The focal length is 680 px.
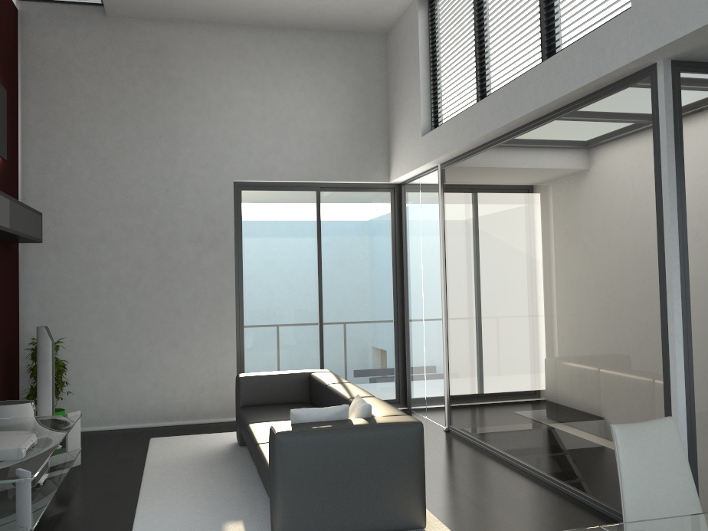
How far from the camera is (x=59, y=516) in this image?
452 cm

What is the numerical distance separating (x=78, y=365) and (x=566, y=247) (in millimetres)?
5187

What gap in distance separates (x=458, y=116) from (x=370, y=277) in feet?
8.69

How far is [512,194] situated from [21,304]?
5128 mm

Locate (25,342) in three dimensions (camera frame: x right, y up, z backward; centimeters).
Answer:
(-344, -80, -708)

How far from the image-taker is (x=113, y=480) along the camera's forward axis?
17.5ft

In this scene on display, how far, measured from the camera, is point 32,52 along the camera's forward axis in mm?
7178

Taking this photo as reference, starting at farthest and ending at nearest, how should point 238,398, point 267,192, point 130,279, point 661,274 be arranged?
point 267,192
point 130,279
point 238,398
point 661,274

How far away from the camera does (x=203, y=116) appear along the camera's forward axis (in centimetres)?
761

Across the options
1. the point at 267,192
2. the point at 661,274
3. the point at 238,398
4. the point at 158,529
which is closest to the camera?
the point at 661,274

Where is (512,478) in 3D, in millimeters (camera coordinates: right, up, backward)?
(1203, -1612, -5194)

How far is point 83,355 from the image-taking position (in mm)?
7217

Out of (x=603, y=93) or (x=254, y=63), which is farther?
(x=254, y=63)

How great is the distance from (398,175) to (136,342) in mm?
3451

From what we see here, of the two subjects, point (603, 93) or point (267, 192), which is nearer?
point (603, 93)

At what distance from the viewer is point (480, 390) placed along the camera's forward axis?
613 cm

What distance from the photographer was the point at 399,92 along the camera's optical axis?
25.3 feet

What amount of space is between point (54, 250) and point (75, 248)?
208 millimetres

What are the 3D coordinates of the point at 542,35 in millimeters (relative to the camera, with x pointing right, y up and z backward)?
(1358, 1661, -4911)

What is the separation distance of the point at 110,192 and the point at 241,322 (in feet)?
6.65

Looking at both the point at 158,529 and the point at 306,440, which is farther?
the point at 158,529

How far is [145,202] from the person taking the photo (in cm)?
742

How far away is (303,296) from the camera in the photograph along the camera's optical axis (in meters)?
7.93
